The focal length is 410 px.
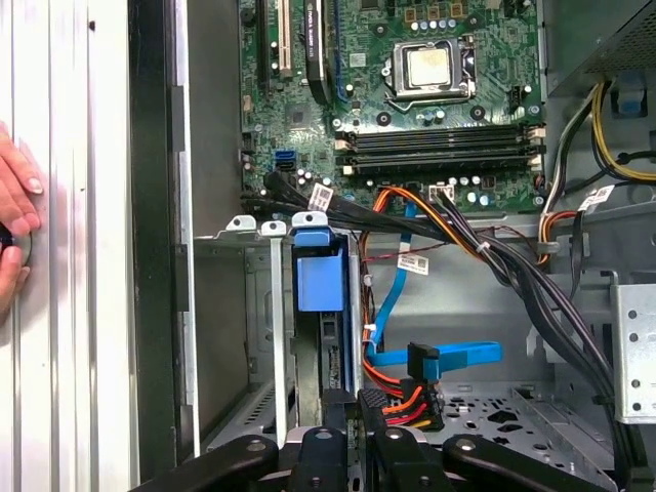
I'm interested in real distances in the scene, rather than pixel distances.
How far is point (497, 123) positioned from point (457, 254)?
112 millimetres

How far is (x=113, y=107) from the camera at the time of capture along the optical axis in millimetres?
387

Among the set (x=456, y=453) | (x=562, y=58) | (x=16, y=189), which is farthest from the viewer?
(x=16, y=189)

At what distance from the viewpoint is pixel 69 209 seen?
0.391m

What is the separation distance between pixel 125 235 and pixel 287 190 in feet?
0.630

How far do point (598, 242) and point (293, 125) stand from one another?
242 millimetres

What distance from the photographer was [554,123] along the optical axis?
33.2cm

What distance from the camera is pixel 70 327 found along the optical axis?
1.274 feet

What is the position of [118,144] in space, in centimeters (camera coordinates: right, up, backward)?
(-19.9, 10.3, -38.6)

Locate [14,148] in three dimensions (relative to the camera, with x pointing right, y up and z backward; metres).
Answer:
(-0.295, 0.099, -0.381)

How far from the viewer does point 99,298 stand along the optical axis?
38.5 centimetres

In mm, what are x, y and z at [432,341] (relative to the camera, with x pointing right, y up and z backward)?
(91, -77, -348)

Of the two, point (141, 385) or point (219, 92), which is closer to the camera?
point (141, 385)

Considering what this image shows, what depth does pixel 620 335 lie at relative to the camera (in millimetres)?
178

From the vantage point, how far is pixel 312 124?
345 millimetres

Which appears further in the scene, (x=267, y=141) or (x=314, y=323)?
(x=267, y=141)

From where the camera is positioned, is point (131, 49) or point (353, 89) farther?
point (353, 89)

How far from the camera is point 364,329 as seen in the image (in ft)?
0.897

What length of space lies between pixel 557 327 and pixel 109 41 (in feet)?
1.475

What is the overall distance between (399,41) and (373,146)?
0.094 meters

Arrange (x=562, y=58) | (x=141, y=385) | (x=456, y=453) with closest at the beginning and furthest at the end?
(x=456, y=453)
(x=141, y=385)
(x=562, y=58)

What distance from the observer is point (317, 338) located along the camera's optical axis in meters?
0.203

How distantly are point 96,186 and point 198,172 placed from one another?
0.200 metres
